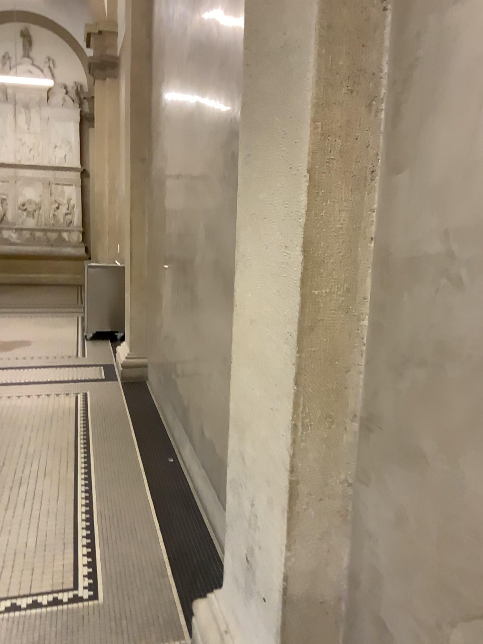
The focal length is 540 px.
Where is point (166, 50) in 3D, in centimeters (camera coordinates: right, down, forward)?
(-58, -206, 410)

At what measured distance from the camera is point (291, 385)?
4.14ft

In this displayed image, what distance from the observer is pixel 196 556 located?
249 cm

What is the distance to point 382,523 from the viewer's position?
1.19 meters

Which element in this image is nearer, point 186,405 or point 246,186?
point 246,186

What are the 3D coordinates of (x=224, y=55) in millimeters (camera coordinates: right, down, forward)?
(-82, -1167, 2365)

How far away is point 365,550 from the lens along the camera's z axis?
126 cm

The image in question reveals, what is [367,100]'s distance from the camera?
1.18 m

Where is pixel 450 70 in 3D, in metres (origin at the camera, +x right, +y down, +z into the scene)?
(0.37, -0.45, 0.96)

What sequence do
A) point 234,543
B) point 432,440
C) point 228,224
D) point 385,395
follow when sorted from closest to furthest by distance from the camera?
point 432,440, point 385,395, point 234,543, point 228,224

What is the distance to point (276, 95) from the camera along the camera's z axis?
1.32 meters

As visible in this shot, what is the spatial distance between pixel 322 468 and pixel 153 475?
2226 mm

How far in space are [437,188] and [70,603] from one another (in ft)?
6.88

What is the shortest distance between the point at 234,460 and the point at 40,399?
3371 millimetres

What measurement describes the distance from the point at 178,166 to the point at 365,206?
2637 millimetres

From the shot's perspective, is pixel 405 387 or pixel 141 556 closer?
pixel 405 387

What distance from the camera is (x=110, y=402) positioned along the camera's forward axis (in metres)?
4.65

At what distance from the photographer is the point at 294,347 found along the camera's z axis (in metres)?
1.24

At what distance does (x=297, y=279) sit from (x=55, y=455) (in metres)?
2.87

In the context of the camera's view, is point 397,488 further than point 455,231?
Yes

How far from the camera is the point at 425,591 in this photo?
1055 mm

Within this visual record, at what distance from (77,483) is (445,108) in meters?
2.92

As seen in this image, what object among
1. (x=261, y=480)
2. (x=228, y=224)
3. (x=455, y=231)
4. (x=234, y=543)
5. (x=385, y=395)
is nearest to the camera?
(x=455, y=231)
